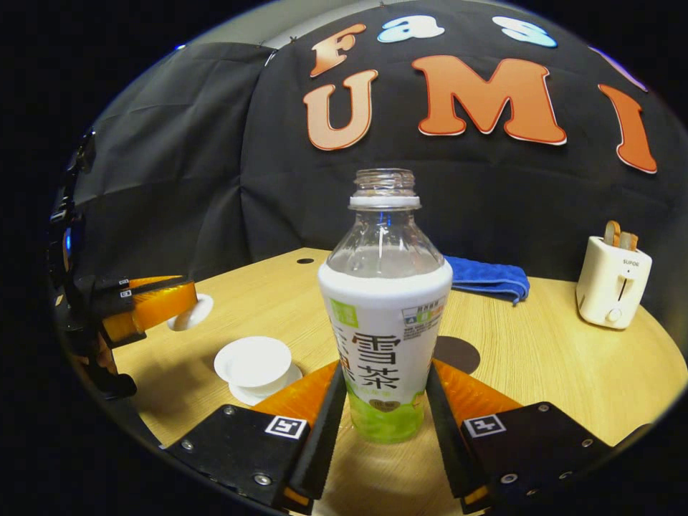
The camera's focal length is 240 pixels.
The nearer to the camera, of the wooden table at x=553, y=358 and pixel x=511, y=269, is the wooden table at x=553, y=358.
The extra depth of pixel x=295, y=233 over pixel x=486, y=223 is 15.2 inches.
Subtracting the depth of pixel x=523, y=241 from that of pixel x=327, y=111 gives 7.2 inches.
